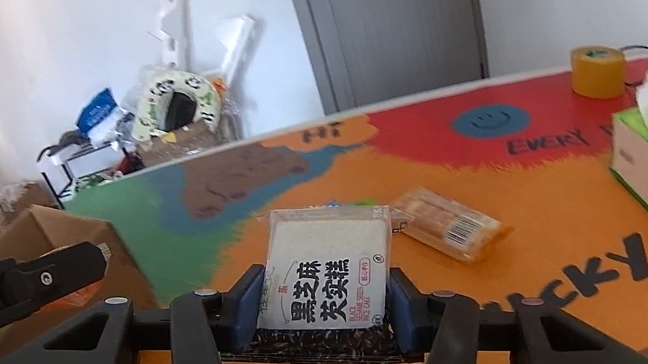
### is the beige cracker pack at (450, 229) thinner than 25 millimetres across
no

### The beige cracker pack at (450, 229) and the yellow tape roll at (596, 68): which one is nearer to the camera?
The closer one is the beige cracker pack.

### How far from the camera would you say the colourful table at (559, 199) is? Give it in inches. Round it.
The colourful table at (559, 199) sits about 12 inches away.

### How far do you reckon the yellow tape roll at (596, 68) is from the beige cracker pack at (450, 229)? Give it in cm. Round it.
approx 33 centimetres

